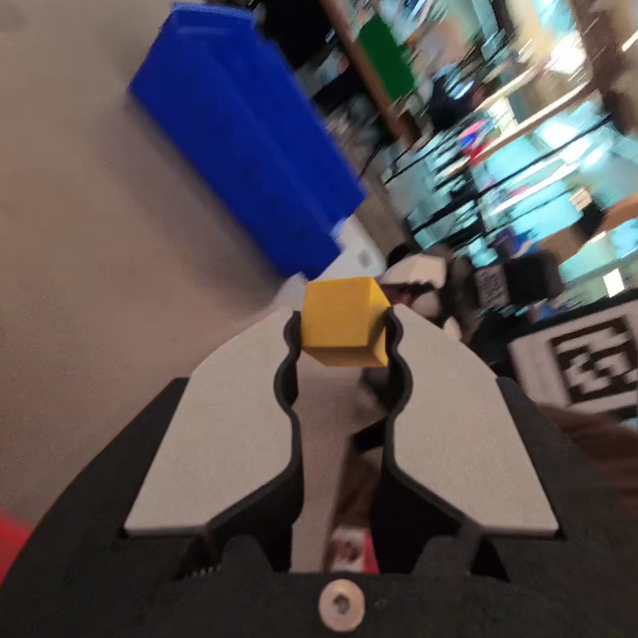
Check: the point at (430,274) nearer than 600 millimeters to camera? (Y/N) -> Y
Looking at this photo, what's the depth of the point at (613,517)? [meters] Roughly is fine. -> About 0.06 meters
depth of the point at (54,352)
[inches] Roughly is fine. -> About 11 inches
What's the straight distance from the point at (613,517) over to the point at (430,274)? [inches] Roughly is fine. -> About 11 inches
